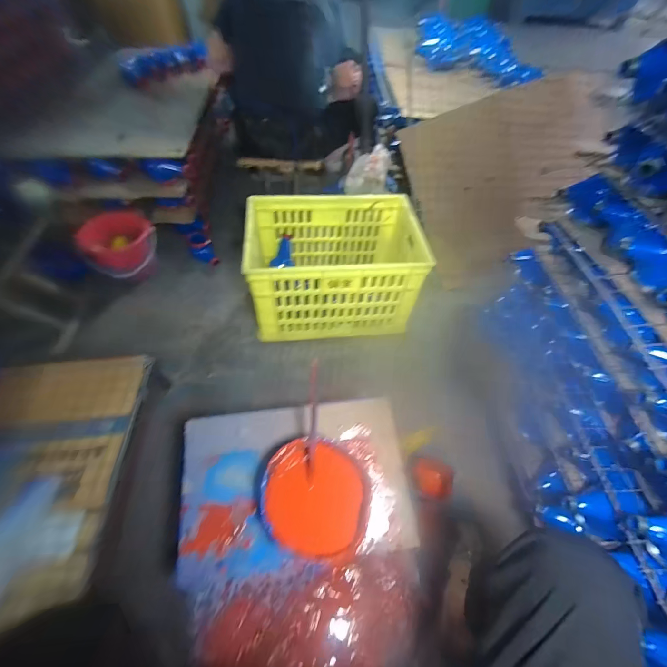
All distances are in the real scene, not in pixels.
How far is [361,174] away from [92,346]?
3.419 feet

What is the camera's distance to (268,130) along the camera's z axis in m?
1.155

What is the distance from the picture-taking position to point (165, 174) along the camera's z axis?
1.082 metres

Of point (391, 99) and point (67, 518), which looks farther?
point (391, 99)

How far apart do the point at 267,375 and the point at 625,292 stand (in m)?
0.845

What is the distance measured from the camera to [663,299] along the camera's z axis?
0.458 m

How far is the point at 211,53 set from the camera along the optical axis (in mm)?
1322

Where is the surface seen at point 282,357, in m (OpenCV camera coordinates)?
(-0.160, 0.075, 1.010)

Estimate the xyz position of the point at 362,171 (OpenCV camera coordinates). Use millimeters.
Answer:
(96, -529, 1051)

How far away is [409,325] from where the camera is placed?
3.353 feet

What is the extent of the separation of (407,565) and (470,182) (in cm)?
113.6

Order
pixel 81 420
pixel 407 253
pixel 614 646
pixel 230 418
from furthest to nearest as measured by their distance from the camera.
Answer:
pixel 407 253 → pixel 81 420 → pixel 230 418 → pixel 614 646

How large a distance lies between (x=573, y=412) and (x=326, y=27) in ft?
4.351

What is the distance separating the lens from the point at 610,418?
59.3 cm

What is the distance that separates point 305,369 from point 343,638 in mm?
616

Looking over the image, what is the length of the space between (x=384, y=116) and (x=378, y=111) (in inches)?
1.15

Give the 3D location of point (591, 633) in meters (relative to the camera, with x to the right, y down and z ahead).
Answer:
(0.232, 0.270, 0.289)

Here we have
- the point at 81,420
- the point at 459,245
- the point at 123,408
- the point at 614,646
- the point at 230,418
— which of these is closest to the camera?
the point at 614,646

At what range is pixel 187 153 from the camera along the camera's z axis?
1.081 metres

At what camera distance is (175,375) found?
36.19 inches

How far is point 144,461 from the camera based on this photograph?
74.7cm

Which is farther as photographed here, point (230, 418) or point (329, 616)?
point (329, 616)
